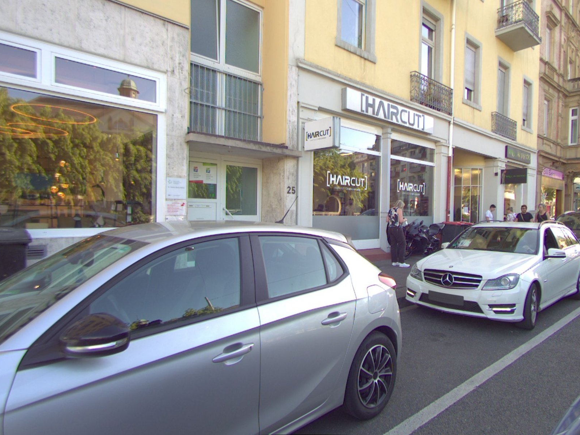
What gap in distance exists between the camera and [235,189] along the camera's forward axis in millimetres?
9398

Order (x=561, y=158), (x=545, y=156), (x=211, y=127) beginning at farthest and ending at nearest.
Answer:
(x=561, y=158), (x=545, y=156), (x=211, y=127)

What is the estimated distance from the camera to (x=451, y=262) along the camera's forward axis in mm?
5140

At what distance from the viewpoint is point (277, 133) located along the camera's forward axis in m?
7.87

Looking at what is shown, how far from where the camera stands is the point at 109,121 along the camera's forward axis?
9.42m

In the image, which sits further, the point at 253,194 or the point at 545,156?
the point at 545,156

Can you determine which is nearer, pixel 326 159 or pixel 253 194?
pixel 253 194

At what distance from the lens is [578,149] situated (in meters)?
20.1

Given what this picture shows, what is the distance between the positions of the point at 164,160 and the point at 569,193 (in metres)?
25.2

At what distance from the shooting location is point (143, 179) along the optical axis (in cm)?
732

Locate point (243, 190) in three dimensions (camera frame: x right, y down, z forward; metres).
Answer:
(-1.17, -0.65, 9.09)

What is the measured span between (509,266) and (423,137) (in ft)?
24.4

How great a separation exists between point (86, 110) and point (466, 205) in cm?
1423

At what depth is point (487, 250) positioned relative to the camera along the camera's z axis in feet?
17.9

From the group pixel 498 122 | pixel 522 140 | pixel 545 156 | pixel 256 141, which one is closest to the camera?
pixel 256 141

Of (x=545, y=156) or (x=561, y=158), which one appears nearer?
(x=545, y=156)

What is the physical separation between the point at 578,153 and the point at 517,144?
309 inches

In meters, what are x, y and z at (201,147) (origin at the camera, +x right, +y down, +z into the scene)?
(-1.75, -1.34, 7.22)

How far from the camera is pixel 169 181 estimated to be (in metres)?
6.17

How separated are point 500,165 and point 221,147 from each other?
1274cm

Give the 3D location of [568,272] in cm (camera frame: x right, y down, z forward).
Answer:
(456, 86, 572)

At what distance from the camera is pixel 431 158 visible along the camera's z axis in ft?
39.4

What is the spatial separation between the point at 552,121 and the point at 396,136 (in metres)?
14.4
